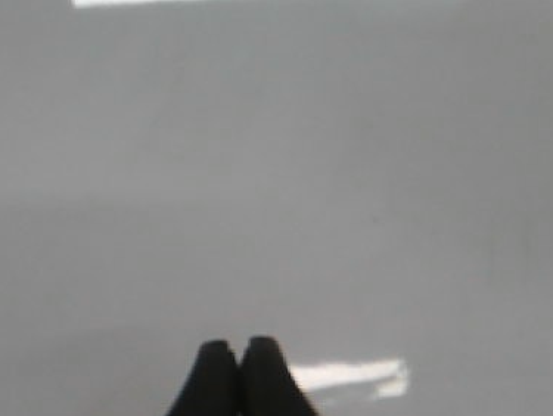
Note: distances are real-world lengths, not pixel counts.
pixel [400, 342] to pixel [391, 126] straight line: 6 cm
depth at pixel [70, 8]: 19 cm
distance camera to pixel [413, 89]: 19 cm
